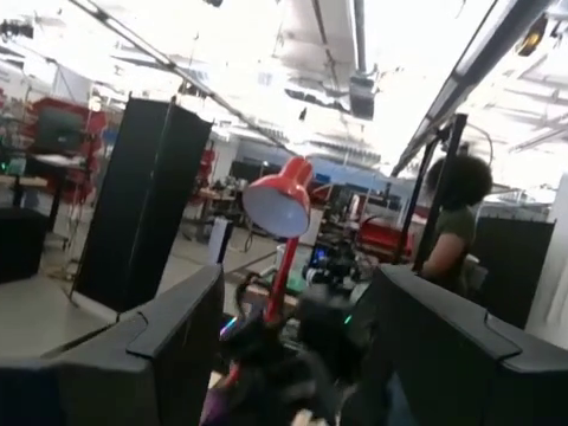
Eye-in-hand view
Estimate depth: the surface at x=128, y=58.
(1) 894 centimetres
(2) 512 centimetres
(2)
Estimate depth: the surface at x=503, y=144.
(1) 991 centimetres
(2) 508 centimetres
(2)
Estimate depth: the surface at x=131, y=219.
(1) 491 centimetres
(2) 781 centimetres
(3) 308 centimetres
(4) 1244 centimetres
(3)
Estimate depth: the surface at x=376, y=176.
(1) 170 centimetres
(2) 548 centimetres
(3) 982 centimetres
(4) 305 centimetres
(2)
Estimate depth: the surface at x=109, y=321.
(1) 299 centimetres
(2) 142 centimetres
(1)
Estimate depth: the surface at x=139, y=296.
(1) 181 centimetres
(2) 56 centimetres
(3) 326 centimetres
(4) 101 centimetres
(3)
